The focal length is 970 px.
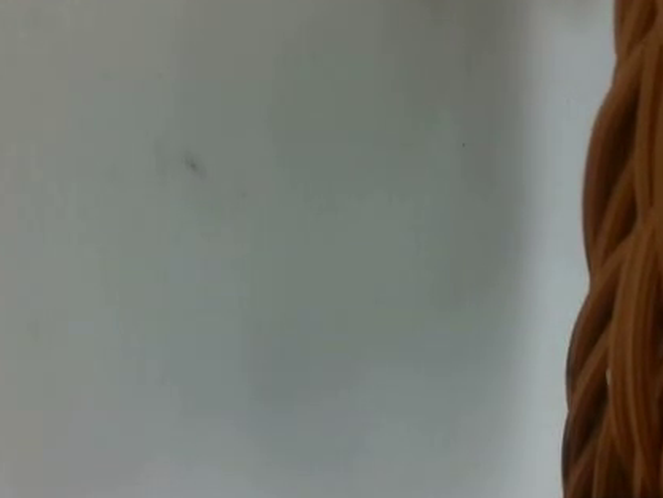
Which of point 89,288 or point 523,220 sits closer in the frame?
point 89,288

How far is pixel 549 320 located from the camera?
0.36m

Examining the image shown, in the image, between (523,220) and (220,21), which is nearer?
(220,21)

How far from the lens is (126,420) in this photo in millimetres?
290

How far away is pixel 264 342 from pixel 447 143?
0.09 metres

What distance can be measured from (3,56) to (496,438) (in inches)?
8.50

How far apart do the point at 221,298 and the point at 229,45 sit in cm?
7.6

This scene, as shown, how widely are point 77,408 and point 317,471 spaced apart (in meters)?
0.09

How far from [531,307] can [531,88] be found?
7.9 centimetres

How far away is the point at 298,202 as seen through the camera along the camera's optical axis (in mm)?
308

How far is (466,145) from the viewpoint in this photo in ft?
1.10

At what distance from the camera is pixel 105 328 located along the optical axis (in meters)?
0.28

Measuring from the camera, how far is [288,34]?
0.30 metres

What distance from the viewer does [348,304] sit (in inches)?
12.68

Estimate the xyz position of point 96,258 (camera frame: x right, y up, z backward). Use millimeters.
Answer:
(-68, -3, -279)

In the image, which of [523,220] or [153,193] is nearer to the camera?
[153,193]

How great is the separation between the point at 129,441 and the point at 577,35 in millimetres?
207

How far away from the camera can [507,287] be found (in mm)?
353

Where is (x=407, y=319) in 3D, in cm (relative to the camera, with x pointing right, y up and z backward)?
(2.6, -2.4, -33.4)

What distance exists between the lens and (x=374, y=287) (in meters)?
0.33

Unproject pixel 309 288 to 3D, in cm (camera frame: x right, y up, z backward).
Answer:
(-0.7, -1.3, -31.4)
